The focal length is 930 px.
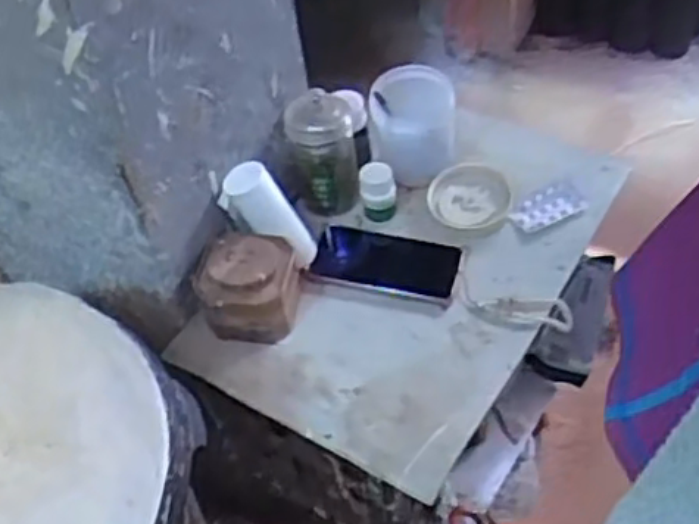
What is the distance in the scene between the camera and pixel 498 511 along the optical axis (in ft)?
4.264

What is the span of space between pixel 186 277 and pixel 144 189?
0.145 metres

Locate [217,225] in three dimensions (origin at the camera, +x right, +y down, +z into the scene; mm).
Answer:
(-147, -40, 1040)

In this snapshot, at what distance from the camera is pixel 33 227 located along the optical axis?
1.049 meters

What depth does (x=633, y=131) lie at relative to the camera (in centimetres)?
248.6

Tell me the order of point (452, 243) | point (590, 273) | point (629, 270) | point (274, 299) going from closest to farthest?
point (629, 270), point (274, 299), point (452, 243), point (590, 273)

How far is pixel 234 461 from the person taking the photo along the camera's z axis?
130.2 cm

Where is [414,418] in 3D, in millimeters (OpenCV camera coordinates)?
(66, 159, 940)

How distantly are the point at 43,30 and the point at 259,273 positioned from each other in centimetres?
33.0

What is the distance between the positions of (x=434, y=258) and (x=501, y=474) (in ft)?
1.324

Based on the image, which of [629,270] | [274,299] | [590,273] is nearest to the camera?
[629,270]

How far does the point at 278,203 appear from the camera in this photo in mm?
1030

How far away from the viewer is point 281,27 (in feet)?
3.353

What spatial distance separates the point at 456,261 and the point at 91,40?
1.594 ft

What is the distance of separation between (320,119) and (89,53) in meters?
0.337

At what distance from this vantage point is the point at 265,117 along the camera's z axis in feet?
3.442

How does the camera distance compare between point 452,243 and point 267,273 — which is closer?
point 267,273

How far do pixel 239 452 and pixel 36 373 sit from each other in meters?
0.546

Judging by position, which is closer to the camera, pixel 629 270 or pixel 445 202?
pixel 629 270

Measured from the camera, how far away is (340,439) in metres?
0.931

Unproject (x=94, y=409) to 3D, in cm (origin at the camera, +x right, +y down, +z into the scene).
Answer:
(-20.6, 12.0, 75.9)

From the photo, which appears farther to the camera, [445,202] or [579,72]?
[579,72]

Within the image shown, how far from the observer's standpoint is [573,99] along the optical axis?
8.662ft
